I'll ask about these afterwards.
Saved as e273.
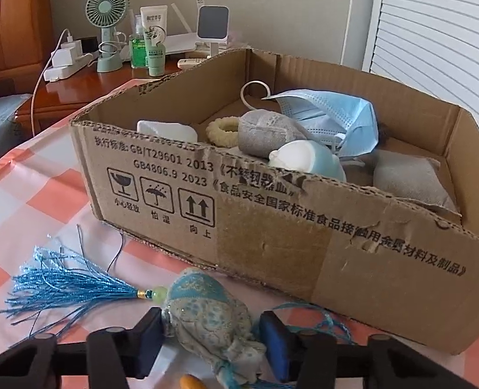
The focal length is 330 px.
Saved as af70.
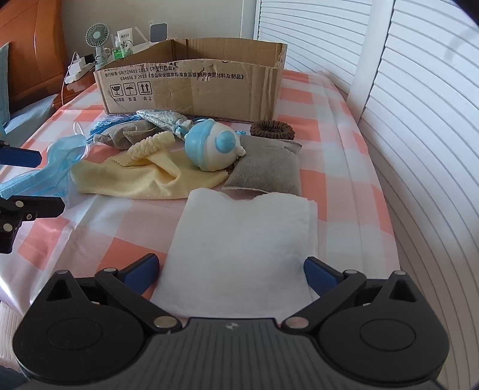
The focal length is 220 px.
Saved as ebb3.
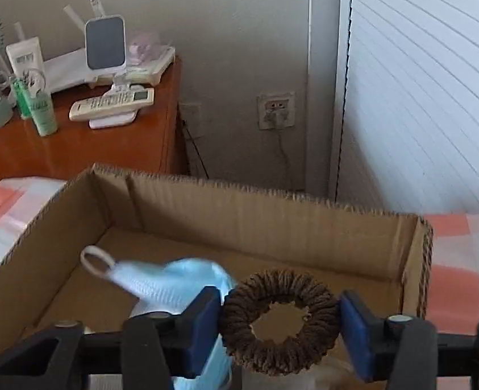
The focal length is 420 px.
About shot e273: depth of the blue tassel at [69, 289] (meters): 0.17
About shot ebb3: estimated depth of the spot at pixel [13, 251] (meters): 0.25
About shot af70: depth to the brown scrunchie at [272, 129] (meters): 0.25
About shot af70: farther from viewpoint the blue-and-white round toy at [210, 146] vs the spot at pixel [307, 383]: blue-and-white round toy at [210, 146]
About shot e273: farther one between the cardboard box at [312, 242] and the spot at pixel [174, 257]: spot at pixel [174, 257]
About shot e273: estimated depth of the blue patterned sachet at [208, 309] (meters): 0.12
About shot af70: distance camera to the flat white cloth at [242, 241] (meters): 0.15
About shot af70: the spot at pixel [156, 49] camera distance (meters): 0.35
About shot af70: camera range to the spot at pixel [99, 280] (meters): 0.07
